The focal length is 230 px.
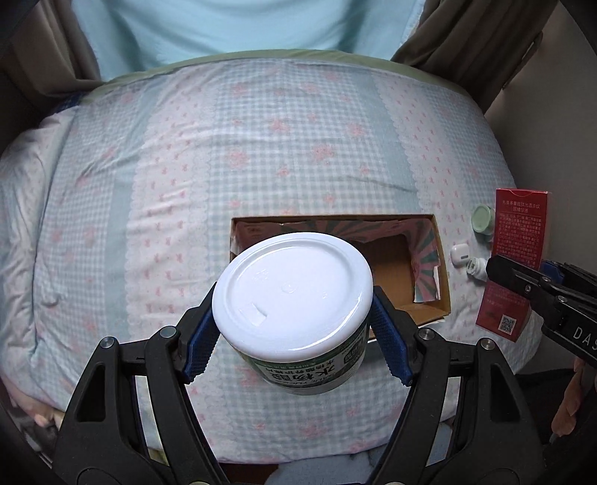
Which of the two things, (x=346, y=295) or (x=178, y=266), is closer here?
(x=346, y=295)

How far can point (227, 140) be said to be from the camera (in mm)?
431

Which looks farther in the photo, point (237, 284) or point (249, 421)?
point (249, 421)

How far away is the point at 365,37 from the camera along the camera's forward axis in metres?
0.663

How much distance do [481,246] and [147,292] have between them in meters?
0.731

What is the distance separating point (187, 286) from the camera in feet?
1.148

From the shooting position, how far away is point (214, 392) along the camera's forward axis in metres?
0.301

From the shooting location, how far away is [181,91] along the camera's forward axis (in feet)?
1.520

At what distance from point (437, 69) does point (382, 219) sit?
773 millimetres

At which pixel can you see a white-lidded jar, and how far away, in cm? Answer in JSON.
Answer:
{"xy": [295, 299], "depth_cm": 8.5}

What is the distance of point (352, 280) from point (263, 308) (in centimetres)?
3.6

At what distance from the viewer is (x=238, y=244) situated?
295 millimetres

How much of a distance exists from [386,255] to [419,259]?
0.063m

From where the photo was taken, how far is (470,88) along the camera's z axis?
2.102 ft

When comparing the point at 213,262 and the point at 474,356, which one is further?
the point at 213,262

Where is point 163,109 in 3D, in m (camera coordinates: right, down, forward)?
(-0.337, -0.298, 0.445)

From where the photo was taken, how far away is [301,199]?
41.4 cm

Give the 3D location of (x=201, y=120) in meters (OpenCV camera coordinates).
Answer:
(-0.219, -0.244, 0.443)
